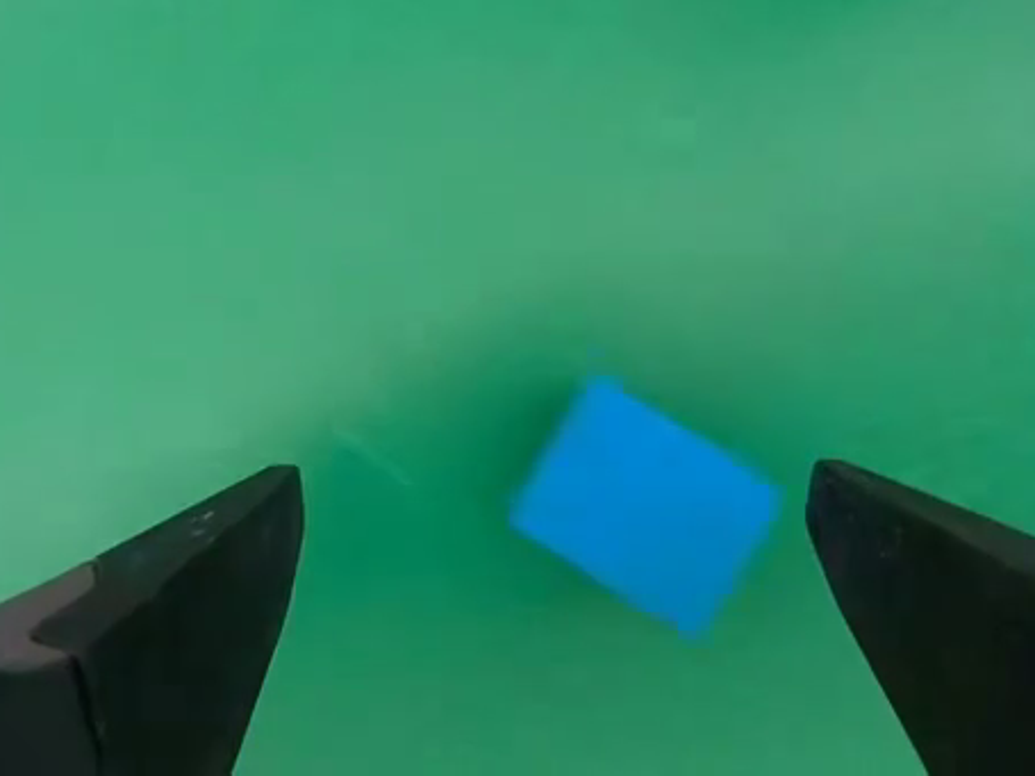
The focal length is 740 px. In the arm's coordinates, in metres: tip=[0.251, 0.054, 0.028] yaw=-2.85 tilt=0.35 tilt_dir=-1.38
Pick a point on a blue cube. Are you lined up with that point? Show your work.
Blue cube: at (644, 504)
Where the gripper would land: (551, 502)
Offset right in the picture ~ 0.013 m
Offset up in the picture ~ 0.000 m
Picture right, in the arm's axes = (cos(yaw), sin(yaw)) = (cos(-2.85), sin(-2.85)) = (-0.958, -0.287)
Picture up, in the arm's axes = (-sin(yaw), cos(yaw)) = (0.287, -0.958)
Move = offset right * picture right + offset up * picture up = 0.013 * (-0.958, -0.287) + 0.000 * (0.287, -0.958) = (-0.012, -0.004) m
Target = tip + move = (0.251, 0.054) + (-0.012, -0.004) = (0.239, 0.050) m
Length of the move = sqrt((-0.012)**2 + (-0.004)**2) = 0.013 m
Lined up (within 0.02 m)? 0.013 < 0.02, so yes
